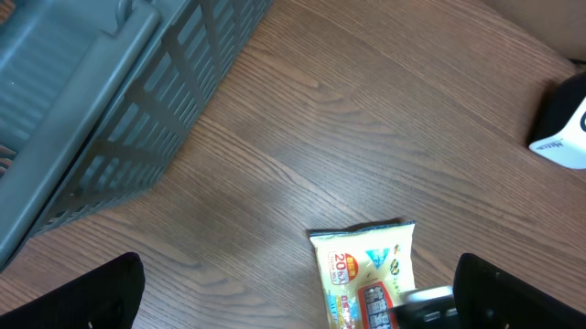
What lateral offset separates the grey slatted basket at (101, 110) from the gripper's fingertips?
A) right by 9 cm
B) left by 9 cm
B
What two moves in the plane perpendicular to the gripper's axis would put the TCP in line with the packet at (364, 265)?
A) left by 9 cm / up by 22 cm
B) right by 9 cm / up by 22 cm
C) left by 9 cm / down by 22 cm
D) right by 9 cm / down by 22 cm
D
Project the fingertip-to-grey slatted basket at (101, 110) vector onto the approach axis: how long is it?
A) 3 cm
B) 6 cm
B
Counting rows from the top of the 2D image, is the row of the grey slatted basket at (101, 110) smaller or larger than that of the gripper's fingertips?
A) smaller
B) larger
A
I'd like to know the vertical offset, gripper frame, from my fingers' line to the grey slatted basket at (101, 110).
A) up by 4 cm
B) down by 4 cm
A
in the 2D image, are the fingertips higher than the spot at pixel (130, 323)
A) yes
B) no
A
